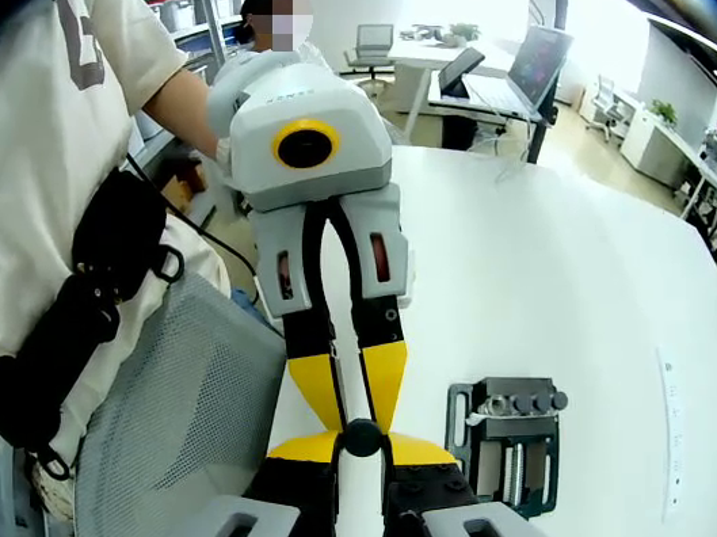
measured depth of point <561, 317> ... 32.1cm
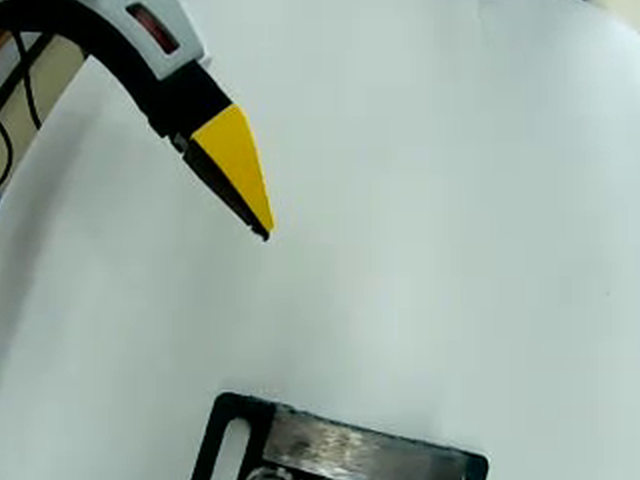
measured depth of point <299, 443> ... 14.0cm
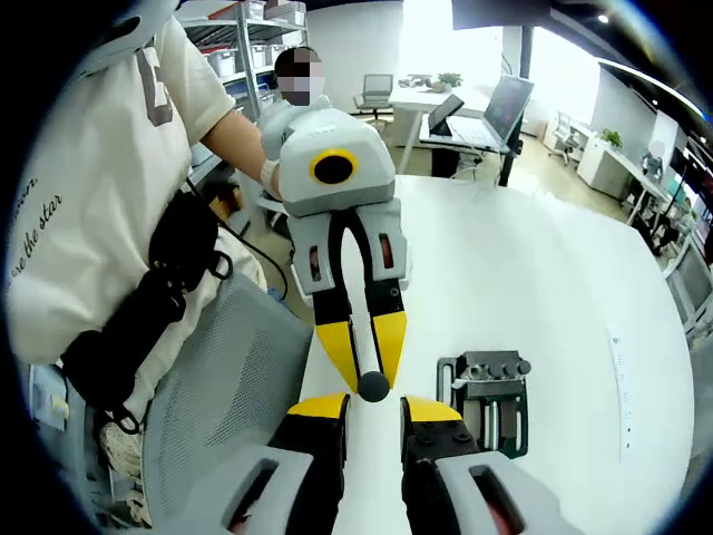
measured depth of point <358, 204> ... 16.2cm
